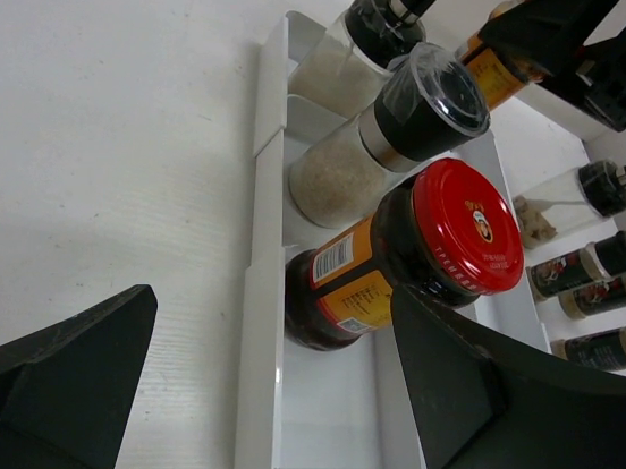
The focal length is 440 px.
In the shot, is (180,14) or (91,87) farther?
(180,14)

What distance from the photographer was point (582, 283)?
443mm

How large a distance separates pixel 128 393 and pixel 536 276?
1.468 feet

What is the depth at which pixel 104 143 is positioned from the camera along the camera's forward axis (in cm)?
26.5

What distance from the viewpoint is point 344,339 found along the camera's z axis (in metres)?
0.259

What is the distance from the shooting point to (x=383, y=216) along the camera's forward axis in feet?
0.684

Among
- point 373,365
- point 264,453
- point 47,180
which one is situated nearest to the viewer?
point 264,453

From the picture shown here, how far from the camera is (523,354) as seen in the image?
0.086m

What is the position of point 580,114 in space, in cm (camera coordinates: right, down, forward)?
(45.2, -20.2, 77.8)

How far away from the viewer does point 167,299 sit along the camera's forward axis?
247 millimetres

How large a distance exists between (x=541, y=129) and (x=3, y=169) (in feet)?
2.413

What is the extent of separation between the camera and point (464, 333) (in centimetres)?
9.8

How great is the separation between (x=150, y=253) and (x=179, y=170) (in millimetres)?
65

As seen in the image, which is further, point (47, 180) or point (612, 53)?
point (612, 53)

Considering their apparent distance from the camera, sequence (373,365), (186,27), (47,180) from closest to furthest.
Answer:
(47,180), (373,365), (186,27)

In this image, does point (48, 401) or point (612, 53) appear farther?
point (612, 53)

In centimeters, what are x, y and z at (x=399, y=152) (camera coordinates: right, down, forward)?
(5.1, -4.8, 26.6)

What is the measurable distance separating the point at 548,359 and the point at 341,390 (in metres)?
0.220

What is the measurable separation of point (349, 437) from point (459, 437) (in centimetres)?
20.5

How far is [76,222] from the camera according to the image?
0.770 ft

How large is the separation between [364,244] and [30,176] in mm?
183

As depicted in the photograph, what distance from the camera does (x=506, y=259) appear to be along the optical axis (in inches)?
7.95

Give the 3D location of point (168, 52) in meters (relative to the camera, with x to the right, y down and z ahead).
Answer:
(-0.108, -0.136, 0.326)
